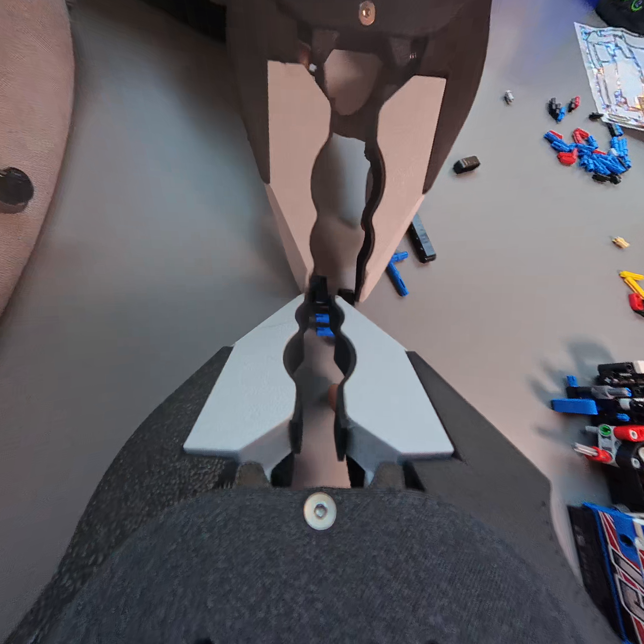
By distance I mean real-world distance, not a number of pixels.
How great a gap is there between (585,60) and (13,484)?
0.614 m

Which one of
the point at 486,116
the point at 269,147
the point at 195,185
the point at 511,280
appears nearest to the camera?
the point at 269,147

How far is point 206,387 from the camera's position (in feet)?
0.260

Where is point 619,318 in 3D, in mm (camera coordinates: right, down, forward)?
(249, -3, 226)

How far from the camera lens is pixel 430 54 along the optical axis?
101 mm

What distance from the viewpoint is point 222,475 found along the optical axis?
0.193ft

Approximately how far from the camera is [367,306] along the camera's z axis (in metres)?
0.172

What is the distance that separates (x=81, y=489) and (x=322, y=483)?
0.107m

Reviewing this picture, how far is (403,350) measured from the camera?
0.095 meters

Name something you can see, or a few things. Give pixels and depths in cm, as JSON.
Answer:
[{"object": "booklet", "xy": [612, 76], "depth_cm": 31.4}, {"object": "black beam", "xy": [421, 240], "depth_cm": 18.6}]

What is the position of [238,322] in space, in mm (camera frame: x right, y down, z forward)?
(-46, 0, 150)

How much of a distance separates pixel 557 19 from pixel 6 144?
0.555 meters

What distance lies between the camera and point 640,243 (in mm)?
260

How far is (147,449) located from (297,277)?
0.348ft

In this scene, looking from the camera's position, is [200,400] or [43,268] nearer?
[200,400]

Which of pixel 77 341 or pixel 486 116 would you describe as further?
pixel 486 116

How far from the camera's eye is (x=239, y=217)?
0.165 metres

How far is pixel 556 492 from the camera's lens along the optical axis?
0.172 meters
